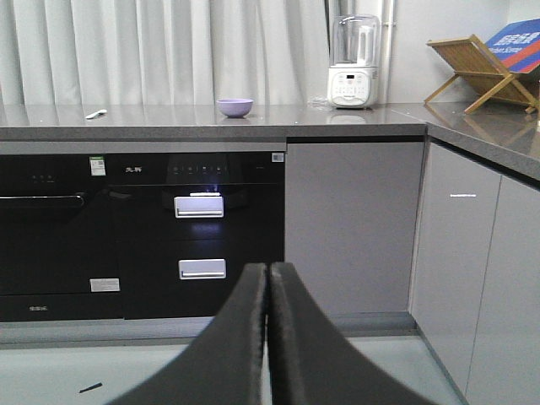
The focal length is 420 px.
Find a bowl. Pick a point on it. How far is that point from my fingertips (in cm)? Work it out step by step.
Where the fingertips would meet: pixel (270, 294), depth ≈ 12.0 cm
Bowl: pixel (234, 106), depth ≈ 146.0 cm
Ahead = object depth - fingertip depth = 146.0 - 12.0 = 134.0 cm
Right of the fingertips ≈ -12.2 cm
Down from the fingertips ≈ -31.9 cm
Straight-line distance = √(ahead² + right² + down²) = √(134.0² + (-12.2)² + (-31.9)²) = 138.3 cm
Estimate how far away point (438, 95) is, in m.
1.965
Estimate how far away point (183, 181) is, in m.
1.404
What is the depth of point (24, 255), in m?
1.445
